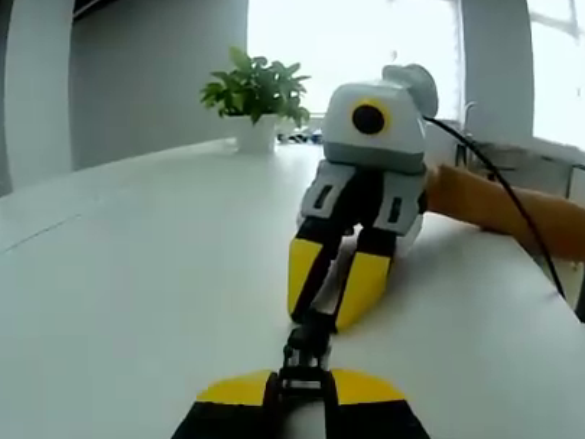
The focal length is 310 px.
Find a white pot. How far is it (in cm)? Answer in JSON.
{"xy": [253, 137], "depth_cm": 92.6}
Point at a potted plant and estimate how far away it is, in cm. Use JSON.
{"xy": [256, 94], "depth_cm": 90.1}
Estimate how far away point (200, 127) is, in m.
2.46
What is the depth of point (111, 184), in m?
0.57
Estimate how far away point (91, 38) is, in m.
2.27
